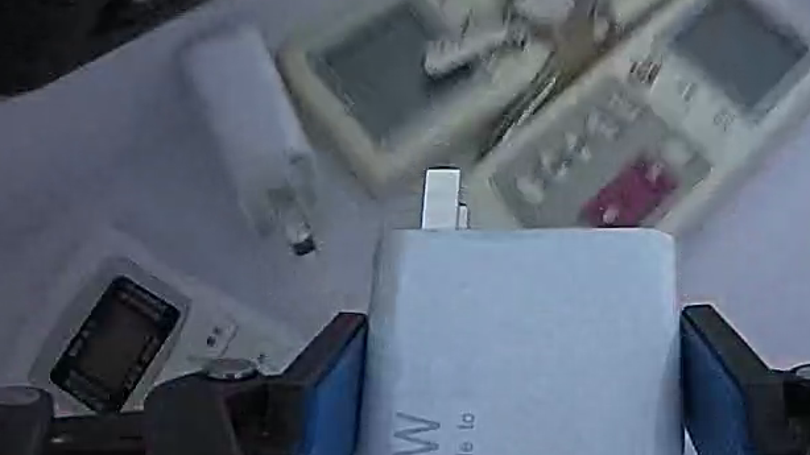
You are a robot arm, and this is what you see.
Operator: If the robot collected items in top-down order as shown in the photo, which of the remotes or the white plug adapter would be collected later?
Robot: The white plug adapter
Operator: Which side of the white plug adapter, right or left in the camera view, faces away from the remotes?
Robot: Left
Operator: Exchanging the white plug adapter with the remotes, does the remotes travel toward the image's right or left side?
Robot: Left
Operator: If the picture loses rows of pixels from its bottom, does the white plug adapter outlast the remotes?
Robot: No
